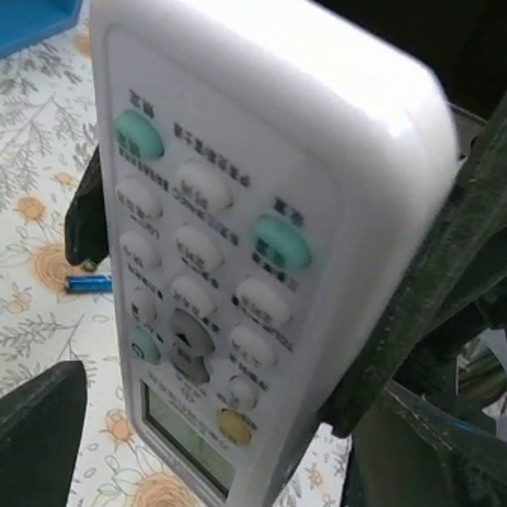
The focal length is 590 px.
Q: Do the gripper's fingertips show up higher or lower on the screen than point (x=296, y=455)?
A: Higher.
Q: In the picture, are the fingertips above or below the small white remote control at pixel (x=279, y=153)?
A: Below.
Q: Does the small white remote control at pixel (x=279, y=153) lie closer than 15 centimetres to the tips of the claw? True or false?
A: True.
